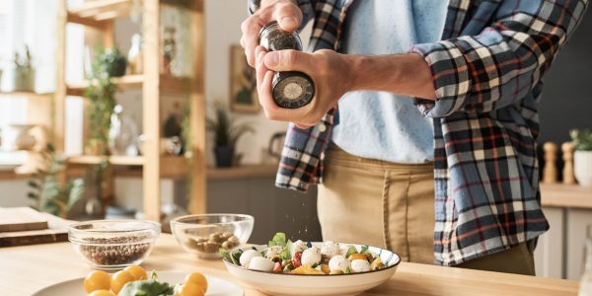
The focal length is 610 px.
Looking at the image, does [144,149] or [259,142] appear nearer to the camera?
[144,149]

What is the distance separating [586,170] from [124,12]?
244 cm

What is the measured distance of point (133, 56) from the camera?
10.3 ft

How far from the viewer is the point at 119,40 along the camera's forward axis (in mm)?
3738

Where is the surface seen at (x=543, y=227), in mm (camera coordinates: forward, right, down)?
(1159, 472, 152)

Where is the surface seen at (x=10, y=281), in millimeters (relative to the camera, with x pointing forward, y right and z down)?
(883, -415, 194)

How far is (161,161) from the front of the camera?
297 centimetres

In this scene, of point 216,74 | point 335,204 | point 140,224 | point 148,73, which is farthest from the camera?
point 216,74

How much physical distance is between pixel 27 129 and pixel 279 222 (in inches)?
77.8

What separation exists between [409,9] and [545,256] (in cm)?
164

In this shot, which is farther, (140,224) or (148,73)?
(148,73)

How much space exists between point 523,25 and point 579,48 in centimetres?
207

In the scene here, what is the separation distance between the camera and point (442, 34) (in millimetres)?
1168

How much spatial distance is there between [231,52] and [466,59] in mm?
3406

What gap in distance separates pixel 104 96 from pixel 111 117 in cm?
17

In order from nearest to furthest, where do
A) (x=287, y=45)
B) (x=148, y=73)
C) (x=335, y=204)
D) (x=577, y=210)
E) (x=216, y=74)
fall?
(x=287, y=45) < (x=335, y=204) < (x=577, y=210) < (x=148, y=73) < (x=216, y=74)

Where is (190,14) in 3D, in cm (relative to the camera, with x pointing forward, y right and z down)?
(307, -53, -68)

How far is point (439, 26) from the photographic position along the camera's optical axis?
1.23 m

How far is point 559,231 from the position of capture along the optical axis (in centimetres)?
246

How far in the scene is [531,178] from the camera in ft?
3.99

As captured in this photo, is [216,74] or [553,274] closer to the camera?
[553,274]

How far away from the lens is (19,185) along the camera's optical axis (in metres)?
3.32

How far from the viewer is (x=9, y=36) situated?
339 centimetres
